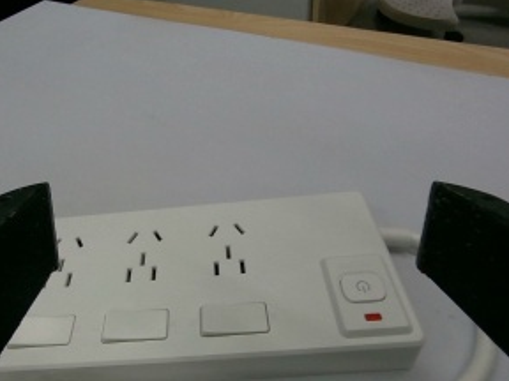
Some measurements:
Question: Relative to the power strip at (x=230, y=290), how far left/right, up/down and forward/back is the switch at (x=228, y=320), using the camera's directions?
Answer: 2 millimetres left; 10 millimetres down; 11 millimetres back

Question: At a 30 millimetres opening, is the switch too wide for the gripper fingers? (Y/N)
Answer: N

